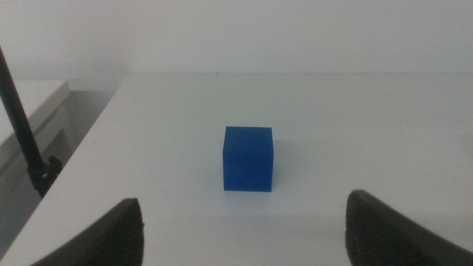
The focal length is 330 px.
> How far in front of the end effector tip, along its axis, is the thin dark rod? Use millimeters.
311
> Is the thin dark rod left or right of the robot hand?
left
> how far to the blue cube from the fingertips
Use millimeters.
209
